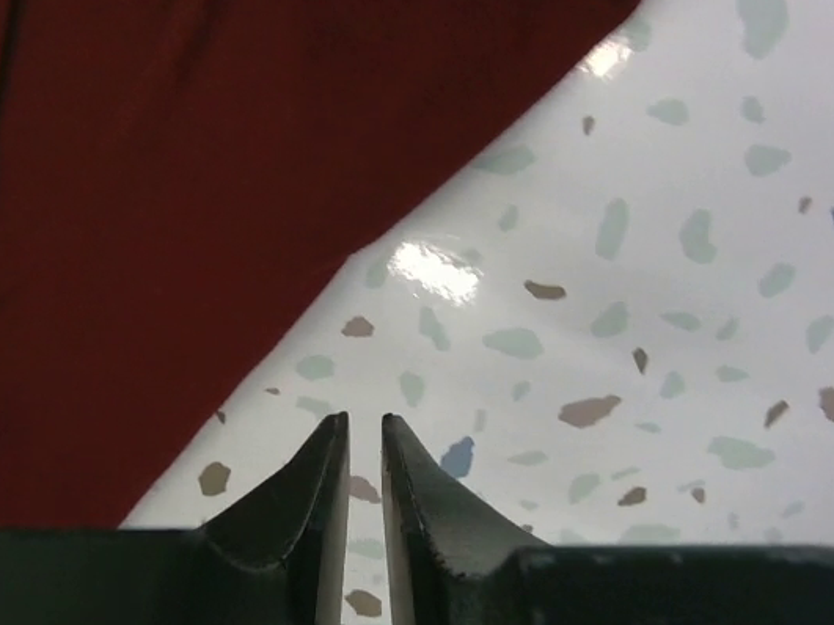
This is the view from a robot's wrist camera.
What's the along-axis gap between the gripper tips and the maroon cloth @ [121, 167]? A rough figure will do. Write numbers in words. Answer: Eight centimetres
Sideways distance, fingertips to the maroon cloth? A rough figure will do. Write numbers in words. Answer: Left by seven centimetres
